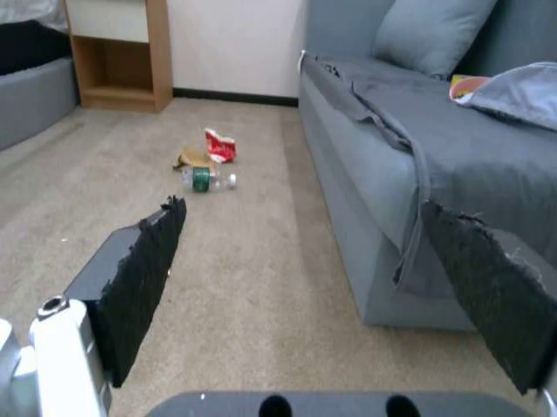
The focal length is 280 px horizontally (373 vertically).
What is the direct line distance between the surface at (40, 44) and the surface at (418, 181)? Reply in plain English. Going straight from the surface at (40, 44) to the surface at (418, 181) covers 160.7 centimetres.
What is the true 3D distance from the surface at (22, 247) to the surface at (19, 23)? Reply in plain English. The real-world distance between the surface at (22, 247) and the surface at (19, 23) is approximately 88.3 centimetres.
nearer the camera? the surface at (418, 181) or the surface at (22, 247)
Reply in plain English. Between the surface at (418, 181) and the surface at (22, 247), the one closer to the camera is the surface at (418, 181).
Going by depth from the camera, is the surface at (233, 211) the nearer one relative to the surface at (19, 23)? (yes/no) yes
